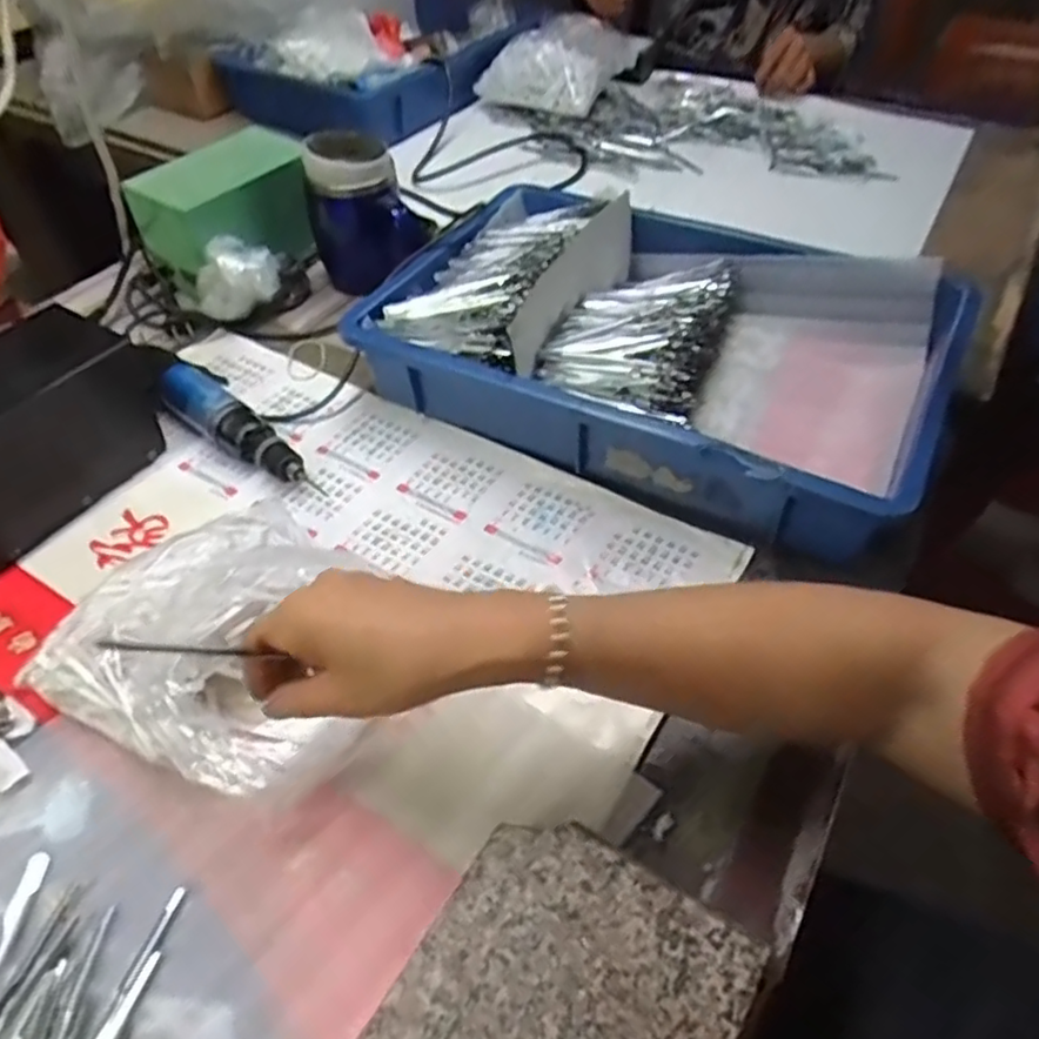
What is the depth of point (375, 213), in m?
0.662
